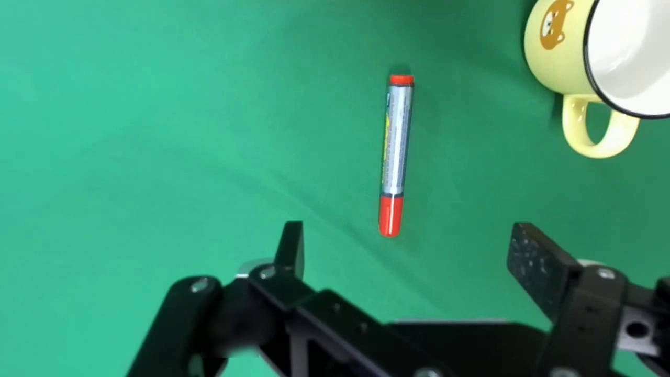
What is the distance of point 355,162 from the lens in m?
0.31

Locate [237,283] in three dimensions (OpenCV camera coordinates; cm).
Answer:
(-3.1, 2.9, 11.8)

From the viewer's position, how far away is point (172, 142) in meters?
0.30

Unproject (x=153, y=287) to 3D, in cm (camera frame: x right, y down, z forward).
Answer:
(-16.7, 8.8, 35.1)

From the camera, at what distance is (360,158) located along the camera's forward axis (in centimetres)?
31.0

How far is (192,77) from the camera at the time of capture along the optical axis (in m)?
0.28

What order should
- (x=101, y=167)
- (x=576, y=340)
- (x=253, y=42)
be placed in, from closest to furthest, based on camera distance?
(x=576, y=340), (x=253, y=42), (x=101, y=167)

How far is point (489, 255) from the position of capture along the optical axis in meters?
0.34

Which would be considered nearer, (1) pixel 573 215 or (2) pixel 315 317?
(2) pixel 315 317

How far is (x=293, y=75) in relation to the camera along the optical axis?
28.6 centimetres

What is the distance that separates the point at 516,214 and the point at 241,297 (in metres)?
0.28

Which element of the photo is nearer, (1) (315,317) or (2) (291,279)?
(1) (315,317)

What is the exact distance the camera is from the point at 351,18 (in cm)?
27.3

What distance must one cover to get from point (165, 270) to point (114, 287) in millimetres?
51

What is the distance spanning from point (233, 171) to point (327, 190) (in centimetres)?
7.8

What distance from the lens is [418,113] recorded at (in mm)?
298

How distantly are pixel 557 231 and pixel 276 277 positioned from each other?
0.31 metres

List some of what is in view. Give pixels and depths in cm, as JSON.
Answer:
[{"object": "mug", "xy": [557, 57], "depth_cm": 24.0}]
